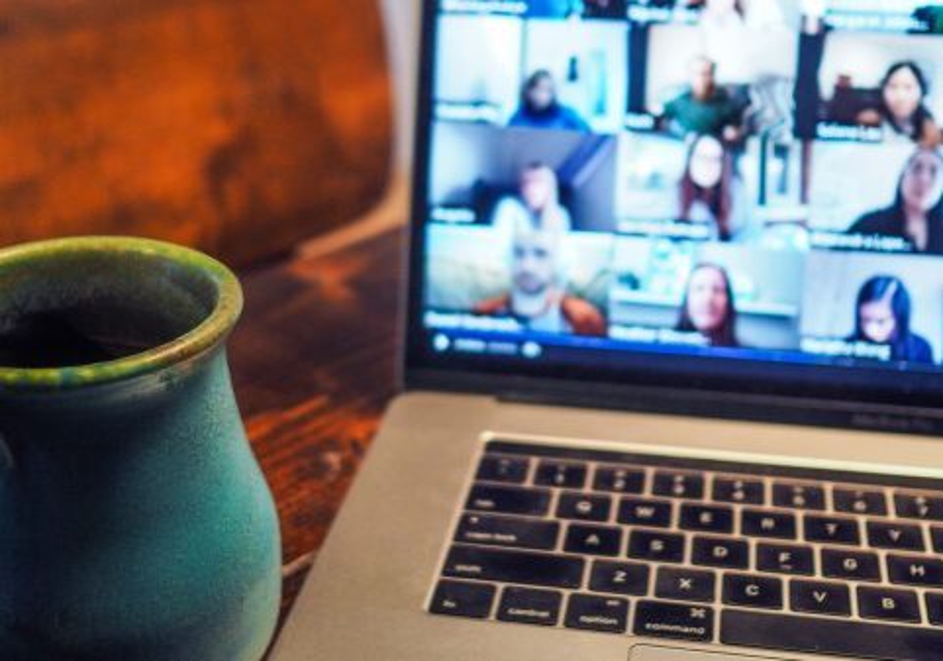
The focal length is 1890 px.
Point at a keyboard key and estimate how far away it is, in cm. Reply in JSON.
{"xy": [514, 567], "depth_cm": 53.0}
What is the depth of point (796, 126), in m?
0.588
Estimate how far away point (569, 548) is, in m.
0.536
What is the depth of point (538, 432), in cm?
59.5
